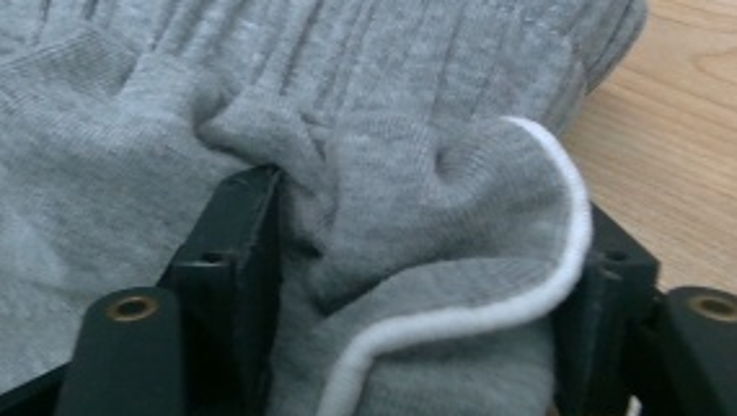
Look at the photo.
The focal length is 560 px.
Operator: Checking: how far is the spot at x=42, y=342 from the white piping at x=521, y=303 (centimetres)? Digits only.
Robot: 7.3
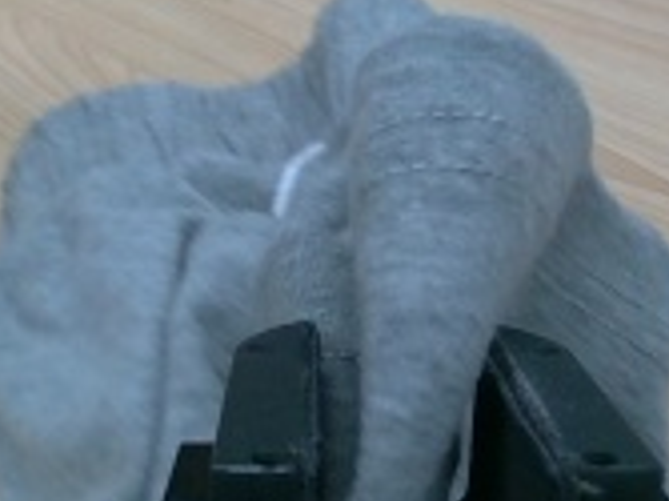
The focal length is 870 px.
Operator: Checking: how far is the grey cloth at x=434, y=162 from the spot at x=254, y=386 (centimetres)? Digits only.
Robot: 3.4
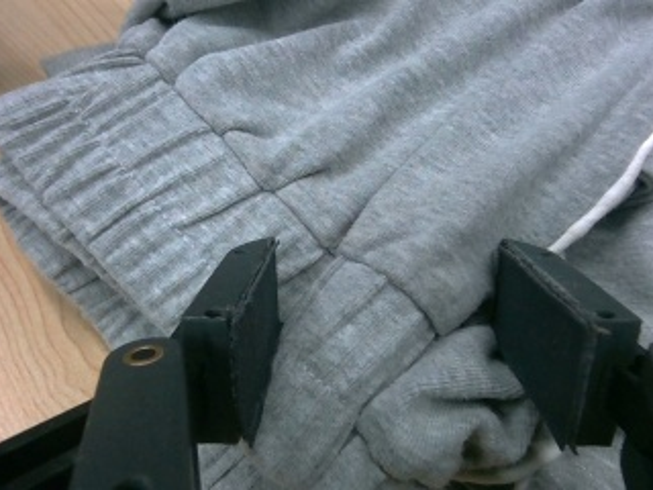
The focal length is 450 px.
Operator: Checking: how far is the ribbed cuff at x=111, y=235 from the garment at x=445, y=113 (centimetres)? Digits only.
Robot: 9.1
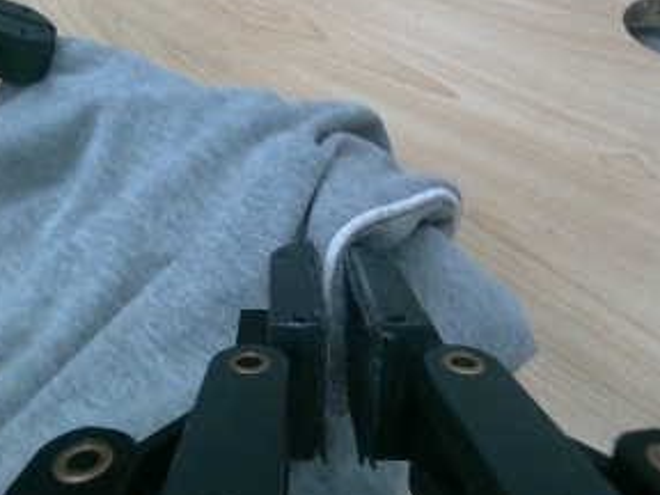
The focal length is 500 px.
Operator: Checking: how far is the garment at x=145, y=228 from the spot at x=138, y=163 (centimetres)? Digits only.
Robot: 3.0
